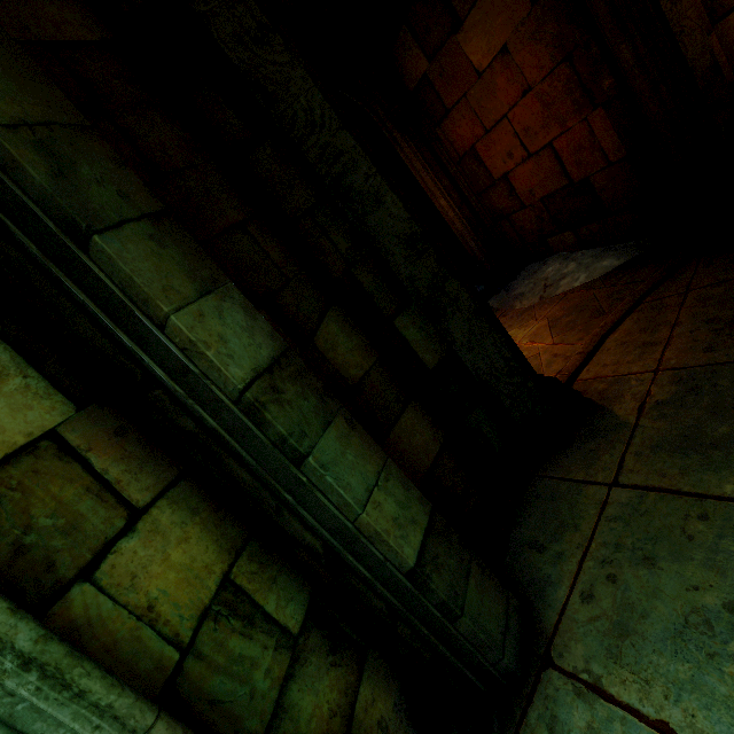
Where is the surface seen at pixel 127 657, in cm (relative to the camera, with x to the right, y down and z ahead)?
(-71, 86, 109)

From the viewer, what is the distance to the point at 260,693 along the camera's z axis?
131 centimetres

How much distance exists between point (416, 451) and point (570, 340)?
106 inches

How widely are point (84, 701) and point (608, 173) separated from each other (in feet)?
19.9

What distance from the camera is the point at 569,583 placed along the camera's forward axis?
82.0 inches

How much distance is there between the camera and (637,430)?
2.57m

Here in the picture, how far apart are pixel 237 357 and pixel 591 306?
14.6ft

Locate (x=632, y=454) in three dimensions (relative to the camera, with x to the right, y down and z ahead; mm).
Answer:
(1773, 586, 2451)

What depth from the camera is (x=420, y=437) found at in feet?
8.63

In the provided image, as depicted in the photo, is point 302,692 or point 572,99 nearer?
point 302,692

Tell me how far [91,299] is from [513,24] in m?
5.33

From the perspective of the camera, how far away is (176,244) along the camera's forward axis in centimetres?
145

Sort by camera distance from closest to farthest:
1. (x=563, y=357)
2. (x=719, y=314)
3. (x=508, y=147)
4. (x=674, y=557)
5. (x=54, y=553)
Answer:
(x=54, y=553), (x=674, y=557), (x=719, y=314), (x=563, y=357), (x=508, y=147)

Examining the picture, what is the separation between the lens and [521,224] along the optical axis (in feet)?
20.1

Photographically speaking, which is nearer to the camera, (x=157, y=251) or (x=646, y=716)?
(x=157, y=251)

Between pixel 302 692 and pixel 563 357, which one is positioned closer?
pixel 302 692

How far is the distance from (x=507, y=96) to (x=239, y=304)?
518cm

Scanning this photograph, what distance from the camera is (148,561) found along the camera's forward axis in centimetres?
125

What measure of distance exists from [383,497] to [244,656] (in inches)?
30.4

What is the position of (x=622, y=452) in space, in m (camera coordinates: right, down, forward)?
(1.75, 0.59, 2.52)

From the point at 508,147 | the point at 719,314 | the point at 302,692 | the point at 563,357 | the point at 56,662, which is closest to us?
the point at 56,662

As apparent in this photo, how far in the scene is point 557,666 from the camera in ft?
5.95

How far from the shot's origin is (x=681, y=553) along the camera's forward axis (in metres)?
1.84
